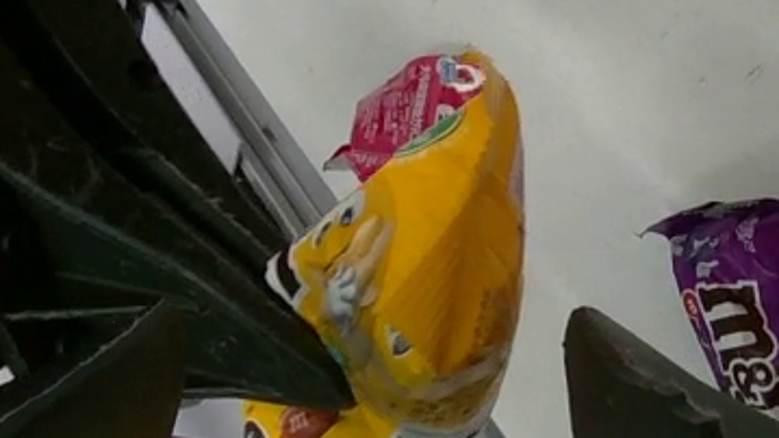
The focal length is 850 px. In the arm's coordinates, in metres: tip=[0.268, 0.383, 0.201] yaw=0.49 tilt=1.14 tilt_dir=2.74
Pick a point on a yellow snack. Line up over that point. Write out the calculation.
Yellow snack: at (406, 274)
Going straight down, the gripper lands at: (375, 325)
Error right in the picture ≈ 0.024 m
Error up in the picture ≈ 0.012 m
Picture right, in the arm's axes = (cos(yaw), sin(yaw)) = (cos(0.49), sin(0.49)) = (0.882, 0.471)
Picture up, in the arm's axes = (-sin(yaw), cos(yaw)) = (-0.471, 0.882)
Move = error right × picture right + error up × picture up = 0.024 × (0.882, 0.471) + 0.012 × (-0.471, 0.882) = (0.016, 0.022) m
Goal = tip + move = (0.268, 0.383) + (0.016, 0.022) = (0.284, 0.405) m
Length of the move = √(0.016² + 0.022²) = 0.027 m
Lined up before the move (within 0.02 m)? 0.027 ≥ 0.02, so no
